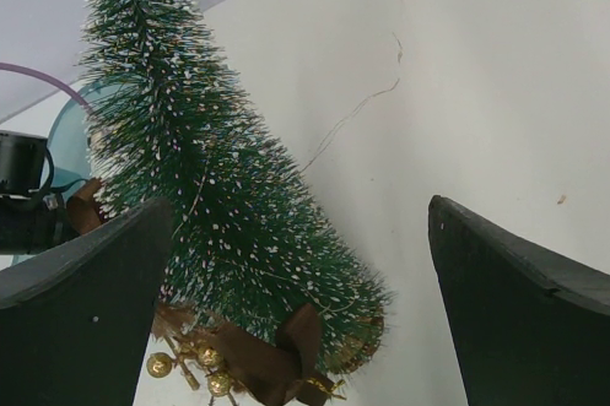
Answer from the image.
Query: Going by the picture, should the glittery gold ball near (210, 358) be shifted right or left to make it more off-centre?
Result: left
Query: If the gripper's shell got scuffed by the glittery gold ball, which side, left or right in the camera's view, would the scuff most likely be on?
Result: left
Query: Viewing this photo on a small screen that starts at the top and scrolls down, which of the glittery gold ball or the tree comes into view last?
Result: the glittery gold ball
